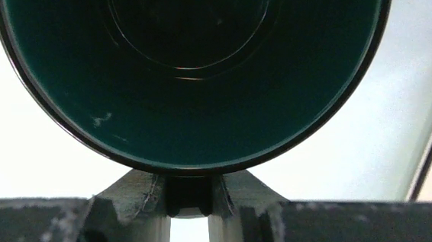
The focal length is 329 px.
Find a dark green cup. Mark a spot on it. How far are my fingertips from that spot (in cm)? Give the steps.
Where the fingertips would meet: pixel (189, 141), depth ≈ 14.9 cm
Dark green cup: pixel (189, 34), depth ≈ 15.1 cm
Ahead = object depth − fingertip depth = 15.1 − 14.9 = 0.2 cm
Right of the fingertips ≈ -0.1 cm
Down from the fingertips ≈ -4.9 cm
Total distance = √(ahead² + right² + down²) = √(0.2² + (-0.1)² + (-4.9)²) = 4.9 cm
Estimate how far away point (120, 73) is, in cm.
12.9
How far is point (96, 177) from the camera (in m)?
0.215
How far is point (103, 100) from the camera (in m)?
0.109
